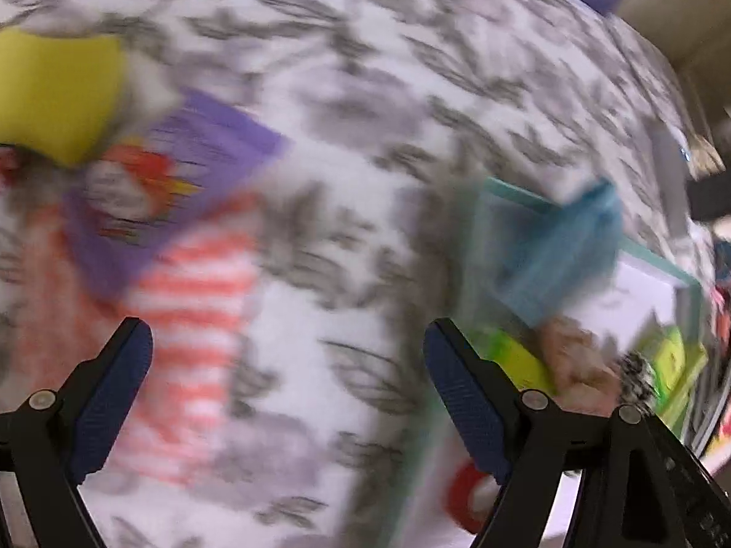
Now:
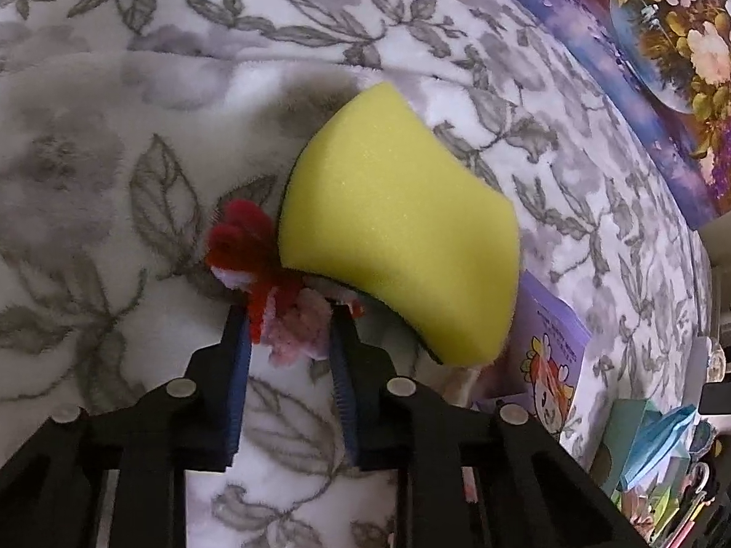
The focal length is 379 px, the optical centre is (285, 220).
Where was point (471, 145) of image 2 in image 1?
[130, 16]
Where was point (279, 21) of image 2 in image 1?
[4, 19]
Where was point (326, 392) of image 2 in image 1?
[15, 219]
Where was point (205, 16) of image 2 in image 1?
out of view
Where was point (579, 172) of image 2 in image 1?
out of view
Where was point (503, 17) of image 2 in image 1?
out of view
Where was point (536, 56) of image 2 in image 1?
out of view
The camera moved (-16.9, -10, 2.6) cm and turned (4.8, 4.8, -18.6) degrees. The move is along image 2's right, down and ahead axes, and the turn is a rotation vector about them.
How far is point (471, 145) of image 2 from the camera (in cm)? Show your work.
Match in image 1: (130, 16)
Lens distortion: too large to triangulate
Depth by eye ≈ 18.2 cm
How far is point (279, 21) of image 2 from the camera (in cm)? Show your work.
Match in image 1: (4, 19)
Lens distortion: too large to triangulate
Depth by eye ≈ 17.0 cm
